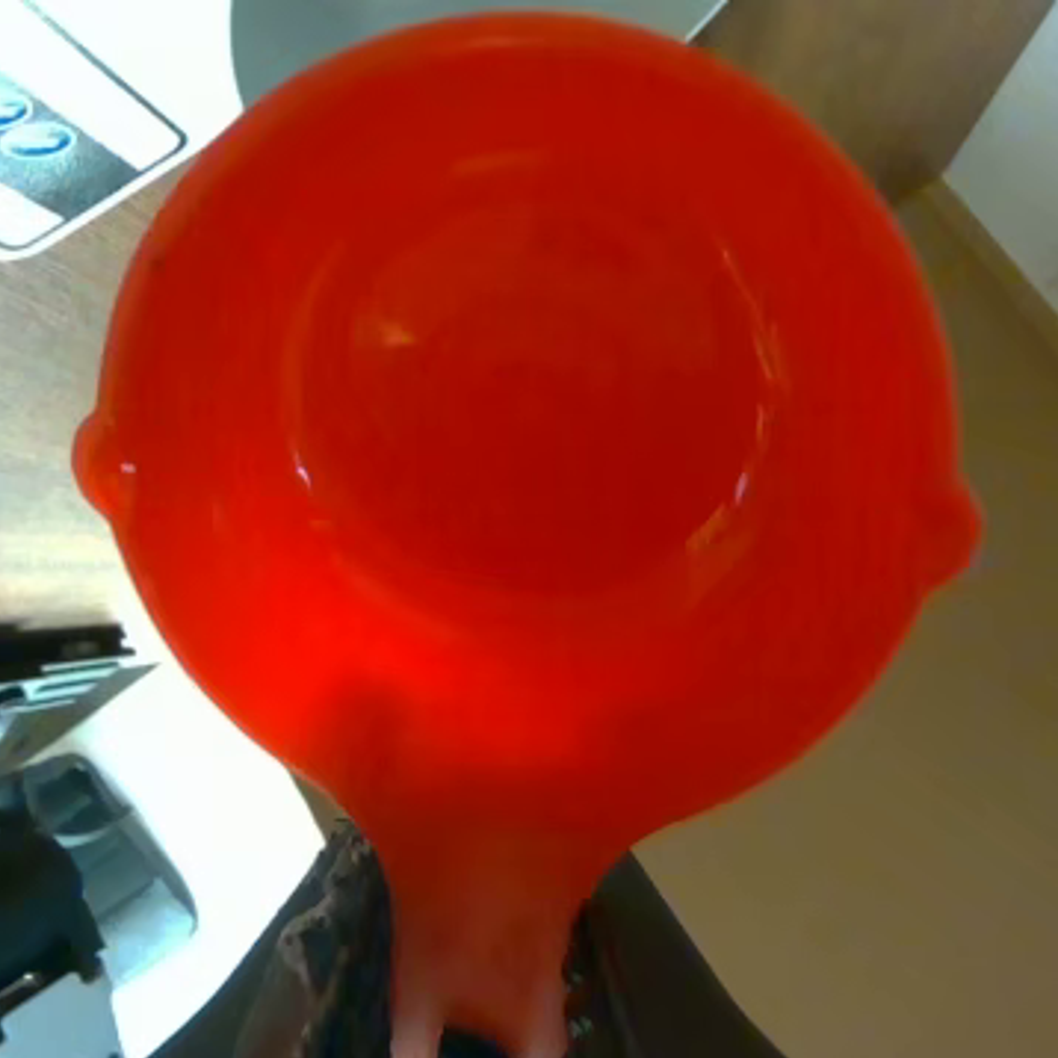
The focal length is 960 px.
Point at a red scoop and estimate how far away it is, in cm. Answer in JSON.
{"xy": [518, 438], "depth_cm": 8.9}
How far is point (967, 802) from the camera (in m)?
0.79
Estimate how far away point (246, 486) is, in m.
0.09
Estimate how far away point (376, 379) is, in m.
0.09
